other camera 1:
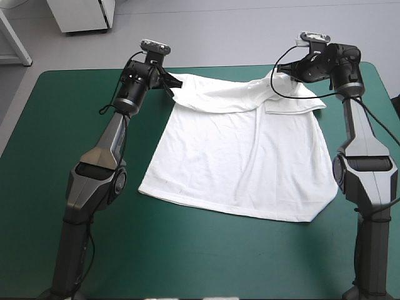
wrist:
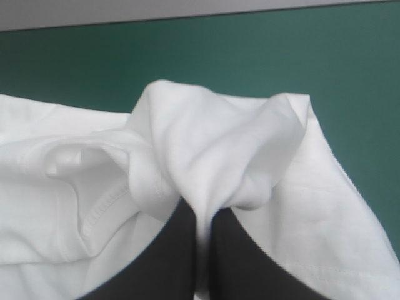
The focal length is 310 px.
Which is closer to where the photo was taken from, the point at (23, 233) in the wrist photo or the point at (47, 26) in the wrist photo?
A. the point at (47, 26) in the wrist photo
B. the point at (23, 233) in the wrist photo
B. the point at (23, 233) in the wrist photo
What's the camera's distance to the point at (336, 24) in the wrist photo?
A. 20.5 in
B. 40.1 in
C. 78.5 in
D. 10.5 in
D. 10.5 in
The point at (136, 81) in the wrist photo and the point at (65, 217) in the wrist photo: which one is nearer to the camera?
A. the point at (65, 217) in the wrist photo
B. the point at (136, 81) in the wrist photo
A. the point at (65, 217) in the wrist photo
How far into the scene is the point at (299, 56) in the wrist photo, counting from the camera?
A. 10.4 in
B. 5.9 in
A. 10.4 in
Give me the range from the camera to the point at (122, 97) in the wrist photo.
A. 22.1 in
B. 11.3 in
B. 11.3 in
